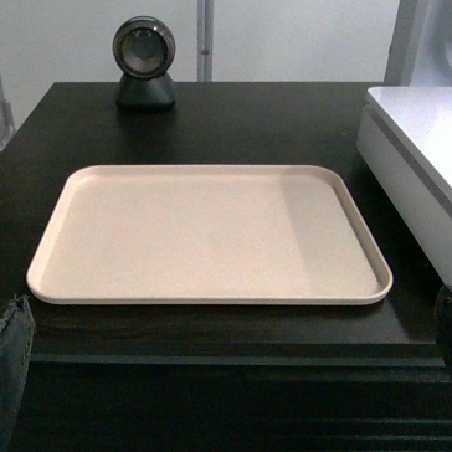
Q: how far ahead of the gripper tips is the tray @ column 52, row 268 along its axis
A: 274 mm
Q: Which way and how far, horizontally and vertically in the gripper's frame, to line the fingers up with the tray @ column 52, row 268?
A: 128 mm left / 216 mm down
